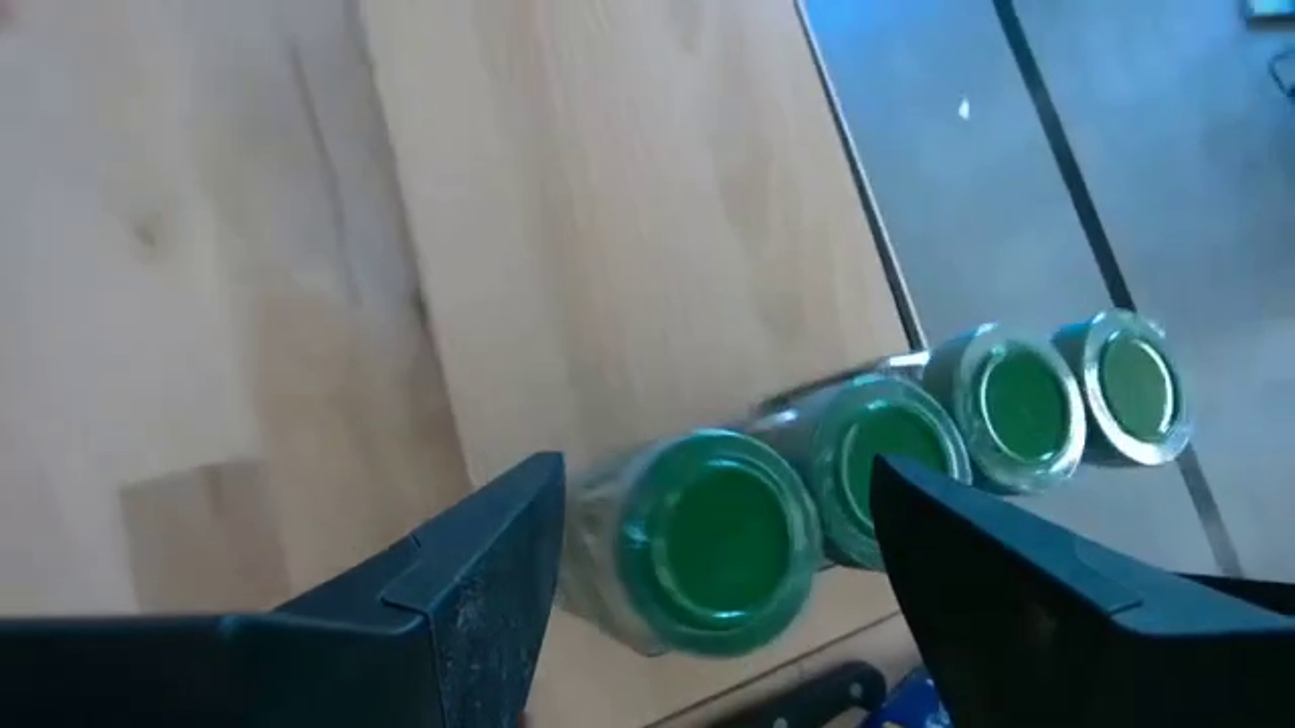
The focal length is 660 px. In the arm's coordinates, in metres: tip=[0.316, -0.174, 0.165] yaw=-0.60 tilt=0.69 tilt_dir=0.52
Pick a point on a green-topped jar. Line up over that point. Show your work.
Green-topped jar: at (695, 538)
Where the gripper would land: (669, 489)
Error right in the picture ≈ 0.005 m
Error up in the picture ≈ -0.010 m
Picture right, in the arm's axes = (cos(yaw), sin(yaw)) = (cos(-0.60), sin(-0.60)) = (0.825, -0.565)
Picture up, in the arm's axes = (-sin(yaw), cos(yaw)) = (0.565, 0.825)
Move = error right · picture right + error up · picture up = 0.005 · (0.825, -0.565) + (-0.010) · (0.565, 0.825) = (-0.002, -0.011) m
Goal = tip + move = (0.316, -0.174) + (-0.002, -0.011) = (0.314, -0.185) m
Length of the move = √((-0.002)² + (-0.011)²) = 0.011 m
Lined up to begin with (within 0.02 m)? 0.011 < 0.02, so yes
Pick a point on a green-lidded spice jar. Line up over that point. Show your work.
Green-lidded spice jar: at (1113, 350)
Where the gripper would land: (669, 489)
Error right in the picture ≈ 0.130 m
Error up in the picture ≈ 0.040 m
Picture right, in the arm's axes = (cos(yaw), sin(yaw)) = (cos(-0.60), sin(-0.60)) = (0.825, -0.565)
Picture up, in the arm's axes = (-sin(yaw), cos(yaw)) = (0.565, 0.825)
Move = error right · picture right + error up · picture up = 0.130 · (0.825, -0.565) + 0.040 · (0.565, 0.825) = (0.130, -0.040) m
Goal = tip + move = (0.316, -0.174) + (0.130, -0.040) = (0.446, -0.214) m
Length of the move = √(0.130² + (-0.040)²) = 0.136 m
Lined up to begin with (within 0.02 m)? 0.136 ≥ 0.02, so no
